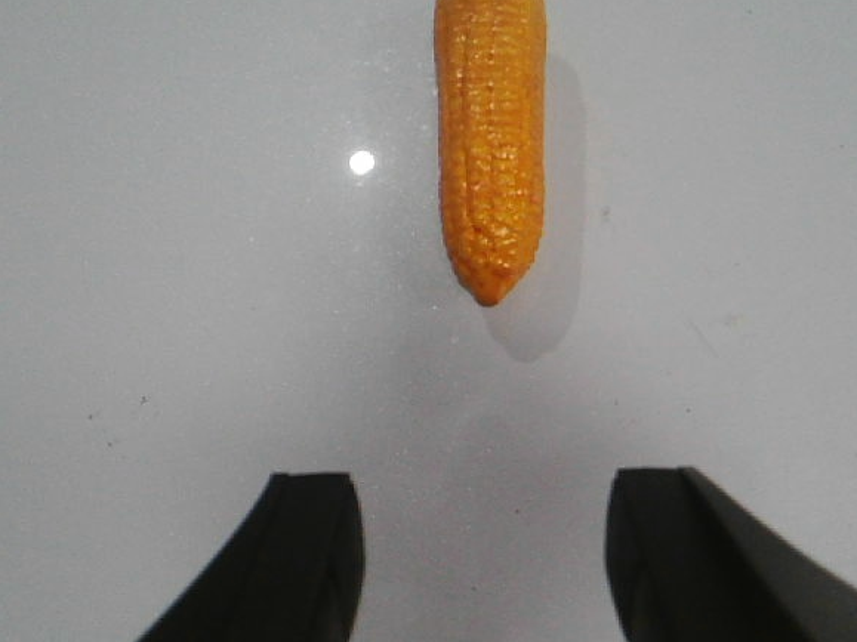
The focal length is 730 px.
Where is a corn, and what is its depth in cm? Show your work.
Position in the image: (489, 31)
Opposite edges: (440, 148), (542, 148)
Size in the image = 542 - 440 = 102 px
Actual size: about 3.6 cm
Distance = focal length * actual size / size in the image = 730 * 3.6 / 102 = 25.8 cm
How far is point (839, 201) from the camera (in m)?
0.274
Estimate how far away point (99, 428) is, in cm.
29.1
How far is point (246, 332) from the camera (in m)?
0.294
